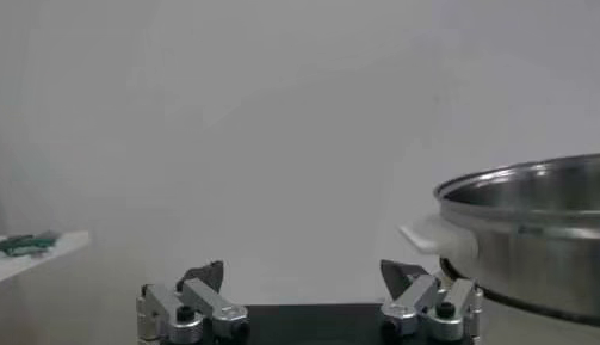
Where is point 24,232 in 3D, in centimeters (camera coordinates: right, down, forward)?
(-50.6, 10.9, 68.9)

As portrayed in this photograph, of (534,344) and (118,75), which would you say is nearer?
(534,344)

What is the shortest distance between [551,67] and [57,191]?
86.0 cm

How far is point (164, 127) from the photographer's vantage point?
2.195 ft

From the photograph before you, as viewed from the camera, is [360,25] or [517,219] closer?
[517,219]

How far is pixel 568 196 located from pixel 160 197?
0.59 m

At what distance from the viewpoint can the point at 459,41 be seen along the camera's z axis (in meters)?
0.64

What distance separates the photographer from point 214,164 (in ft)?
2.19

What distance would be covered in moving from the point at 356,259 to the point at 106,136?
484 mm

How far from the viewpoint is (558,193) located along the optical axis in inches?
18.25

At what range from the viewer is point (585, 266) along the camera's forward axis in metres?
0.25

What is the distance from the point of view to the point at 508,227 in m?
0.28

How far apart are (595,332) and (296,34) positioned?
552 mm

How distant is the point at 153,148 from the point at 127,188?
0.280ft

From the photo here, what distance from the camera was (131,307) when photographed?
0.69 meters

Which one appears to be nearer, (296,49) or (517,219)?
(517,219)

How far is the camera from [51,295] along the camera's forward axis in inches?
27.29

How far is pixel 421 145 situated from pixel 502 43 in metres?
0.20

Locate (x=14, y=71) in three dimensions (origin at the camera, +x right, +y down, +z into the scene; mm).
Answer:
(-514, -182, 677)

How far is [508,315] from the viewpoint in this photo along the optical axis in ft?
0.96

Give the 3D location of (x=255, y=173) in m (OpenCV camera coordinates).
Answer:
(-0.076, 0.002, 0.667)
